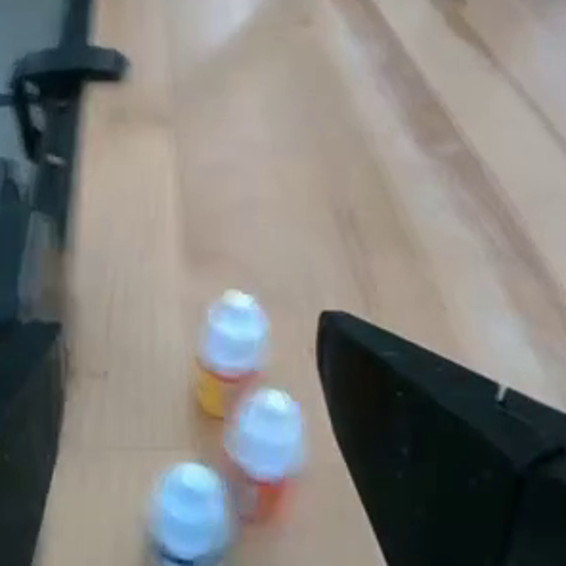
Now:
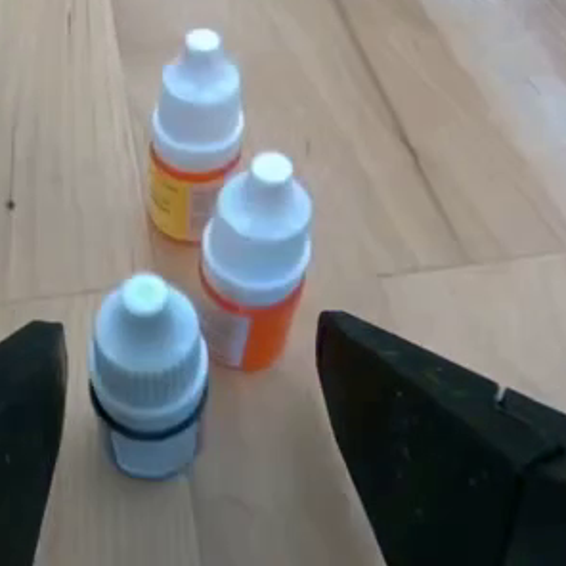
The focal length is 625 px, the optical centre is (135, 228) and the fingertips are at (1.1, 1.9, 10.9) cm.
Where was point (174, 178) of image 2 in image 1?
[211, 376]
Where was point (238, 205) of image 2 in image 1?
[252, 419]
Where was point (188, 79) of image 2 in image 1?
[226, 322]
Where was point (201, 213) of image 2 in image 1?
[229, 400]
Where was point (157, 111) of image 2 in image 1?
[203, 335]
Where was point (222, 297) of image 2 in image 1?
[239, 471]
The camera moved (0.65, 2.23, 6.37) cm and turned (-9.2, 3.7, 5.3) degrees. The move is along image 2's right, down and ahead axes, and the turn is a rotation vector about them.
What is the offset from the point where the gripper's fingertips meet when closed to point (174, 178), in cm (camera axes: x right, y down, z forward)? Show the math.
Match in image 1: (211, 376)
Lens distortion: small
Corrected for the turn = (211, 376) rotated by (9.2, -3.7, -5.3) degrees = (177, 267)
Parallax in y = 267 - 178 = 89 px
Pixels from centre = 267 - 228 = 39 px
Depth = (focal length · move down - pixels from centre · move ahead) / parallax = (625 · 2.23 - 39 · 6.37) / 89 = (1393.75 - 248.43) / 89 = 1145.32 / 89 = 12.9 cm
Right of the camera = (x - centre x) · depth / focal length = (174 - 135) · 12.9 / 625 = 0.8 cm
Down from the camera = (y - centre y) · depth / focal length = (178 - 228) · 12.9 / 625 = -1.0 cm
From the fingertips = (right, down, depth) - fingertips = (0.8, -1.0, 12.9) - (1.1, 1.9, 10.9) = (-0.3, -2.9, 2.0) cm
Would the fingertips close on that exact spot? no
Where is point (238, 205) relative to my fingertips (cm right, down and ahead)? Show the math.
Match in image 1: (252, 419)
Lens distortion: small
Corrected for the turn = (252, 419) rotated by (9.2, -3.7, -5.3) degrees = (219, 303)
Parallax in y = 303 - 205 = 98 px
Pixels from centre = 303 - 228 = 75 px
Depth = (focal length · move down - pixels from centre · move ahead) / parallax = (625 · 2.23 - 75 · 6.37) / 98 = (1393.75 - 477.75) / 98 = 916 / 98 = 9.3 cm
Right of the camera = (x - centre x) · depth / focal length = (238 - 135) · 9.3 / 625 = 1.5 cm
Down from the camera = (y - centre y) · depth / focal length = (205 - 228) · 9.3 / 625 = -0.3 cm
From the fingertips = (right, down, depth) - fingertips = (1.5, -0.3, 9.3) - (1.1, 1.9, 10.9) = (0.4, -2.2, -1.6) cm
Would the fingertips close on that exact spot? no
